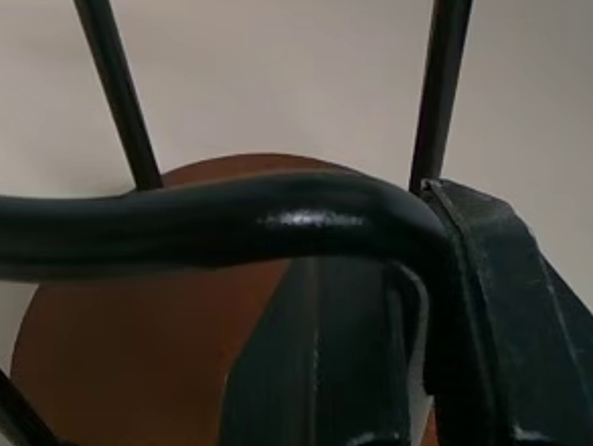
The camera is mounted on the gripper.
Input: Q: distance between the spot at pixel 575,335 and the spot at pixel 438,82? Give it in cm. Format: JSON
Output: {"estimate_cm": 7.0}
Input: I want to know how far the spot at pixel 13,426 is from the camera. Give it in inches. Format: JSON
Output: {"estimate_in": 5.5}
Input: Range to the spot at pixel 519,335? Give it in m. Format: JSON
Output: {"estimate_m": 0.067}
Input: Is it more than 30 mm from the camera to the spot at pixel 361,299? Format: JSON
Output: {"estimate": true}
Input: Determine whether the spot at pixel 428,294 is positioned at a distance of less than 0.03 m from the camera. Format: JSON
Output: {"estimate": false}
